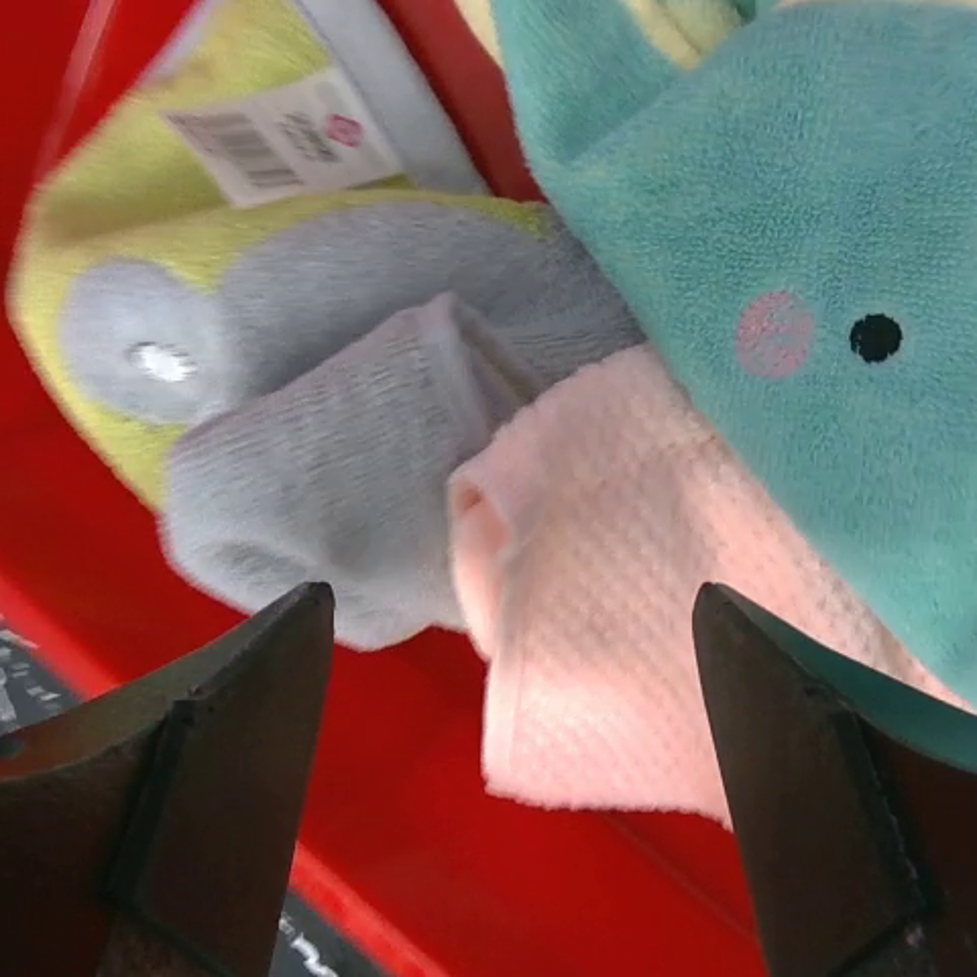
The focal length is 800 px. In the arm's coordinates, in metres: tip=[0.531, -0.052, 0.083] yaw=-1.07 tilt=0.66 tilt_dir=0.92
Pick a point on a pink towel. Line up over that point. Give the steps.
Pink towel: pixel (605, 503)
Where the gripper would land: (519, 591)
Offset right in the picture ≈ 0.014 m
Offset up in the picture ≈ 0.016 m
Picture right, in the arm's axes = (cos(yaw), sin(yaw)) = (cos(-1.07), sin(-1.07)) = (0.480, -0.877)
Picture up, in the arm's axes = (-sin(yaw), cos(yaw)) = (0.877, 0.480)
Move = offset right × picture right + offset up × picture up = 0.014 × (0.480, -0.877) + 0.016 × (0.877, 0.480) = (0.021, -0.005) m
New position = tip + move = (0.531, -0.052) + (0.021, -0.005) = (0.552, -0.057) m
Length of the move = √(0.021² + (-0.005)²) = 0.022 m
Lined up before moving (within 0.02 m)? 0.022 ≥ 0.02, so no
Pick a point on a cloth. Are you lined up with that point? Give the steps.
Cloth: pixel (876, 228)
Where the gripper would land: (519, 591)
Offset right in the picture ≈ 0.059 m
Offset up in the picture ≈ 0.066 m
Picture right, in the arm's axes = (cos(yaw), sin(yaw)) = (cos(-1.07), sin(-1.07)) = (0.480, -0.877)
Picture up, in the arm's axes = (-sin(yaw), cos(yaw)) = (0.877, 0.480)
Move = offset right × picture right + offset up × picture up = 0.059 × (0.480, -0.877) + 0.066 × (0.877, 0.480) = (0.086, -0.020) m
New position = tip + move = (0.531, -0.052) + (0.086, -0.020) = (0.617, -0.072) m
Length of the move = √(0.086² + (-0.020)²) = 0.088 m
Lined up (within 0.02 m)? 0.088 ≥ 0.02, so no
